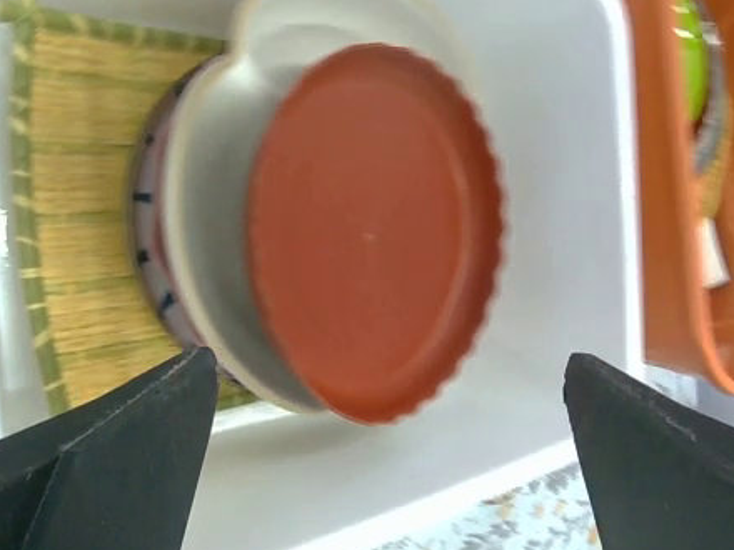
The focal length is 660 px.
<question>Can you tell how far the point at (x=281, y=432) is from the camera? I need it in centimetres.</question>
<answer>39.2 centimetres</answer>
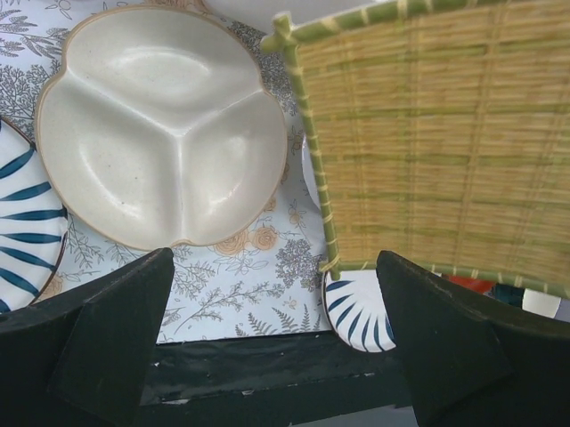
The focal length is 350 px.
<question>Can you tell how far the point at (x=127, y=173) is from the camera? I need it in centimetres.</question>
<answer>31.1 centimetres</answer>
